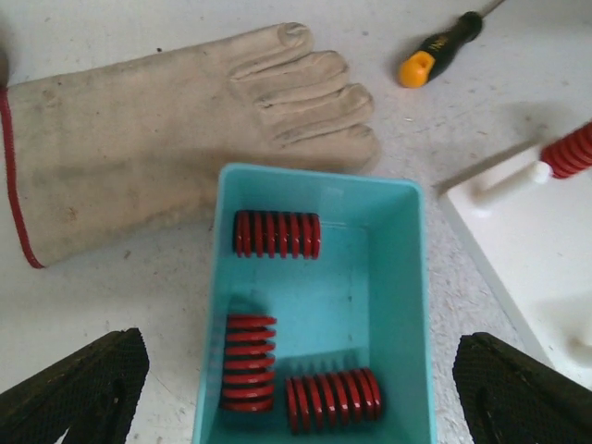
How far do I need to slide sideways to line up with the teal bin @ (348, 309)?
=> 0.029 m to the right or so.
Compute the distance along the gripper's forward axis from the finger tips to the large red spring @ (342, 397).
=> It's 0.067 m.
Going 0.2 m along the direction the fingers point: short of the teal bin still? (yes/no)
=> No.
Which way is the large red spring @ (342, 397) from the gripper, left or right?
=> From what I can see, right.
Robot, how far up or down in your own frame do you need to shift to line up with the large red spring @ (342, 397)?
=> Looks like 0.099 m down.
